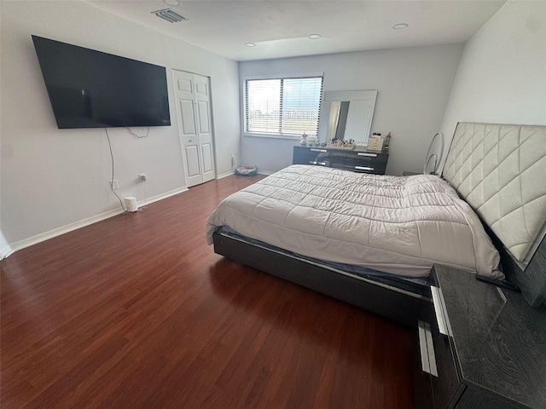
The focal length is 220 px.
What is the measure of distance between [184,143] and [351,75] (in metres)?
3.19

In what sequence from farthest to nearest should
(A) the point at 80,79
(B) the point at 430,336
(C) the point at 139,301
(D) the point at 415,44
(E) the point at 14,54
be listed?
(D) the point at 415,44
(A) the point at 80,79
(E) the point at 14,54
(C) the point at 139,301
(B) the point at 430,336

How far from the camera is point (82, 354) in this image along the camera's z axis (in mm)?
1322

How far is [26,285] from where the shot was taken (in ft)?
5.99

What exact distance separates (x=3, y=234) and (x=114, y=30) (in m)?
2.56

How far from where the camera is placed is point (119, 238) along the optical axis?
2.54 m

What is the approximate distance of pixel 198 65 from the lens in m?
3.88

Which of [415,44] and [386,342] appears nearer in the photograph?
[386,342]

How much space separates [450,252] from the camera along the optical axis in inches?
52.0

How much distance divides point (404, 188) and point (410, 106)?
216cm

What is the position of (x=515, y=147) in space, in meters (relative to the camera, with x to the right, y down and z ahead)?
(1.46, -0.34, 1.34)

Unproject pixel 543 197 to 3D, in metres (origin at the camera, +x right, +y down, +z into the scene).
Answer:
(1.28, -0.03, 1.05)

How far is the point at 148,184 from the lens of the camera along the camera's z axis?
3.49 meters

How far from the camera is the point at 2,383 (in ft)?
3.84

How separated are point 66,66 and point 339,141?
386 cm

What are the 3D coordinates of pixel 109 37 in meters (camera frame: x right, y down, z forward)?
(-1.95, -2.00, 2.65)

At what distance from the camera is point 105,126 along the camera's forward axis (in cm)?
272

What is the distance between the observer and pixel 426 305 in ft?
4.10

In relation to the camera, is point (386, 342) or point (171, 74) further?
point (171, 74)

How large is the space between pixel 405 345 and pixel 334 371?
0.51 m

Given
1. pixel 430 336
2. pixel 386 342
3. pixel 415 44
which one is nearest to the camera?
pixel 430 336

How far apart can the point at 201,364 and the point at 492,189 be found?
211 centimetres

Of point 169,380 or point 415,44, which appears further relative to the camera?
point 415,44
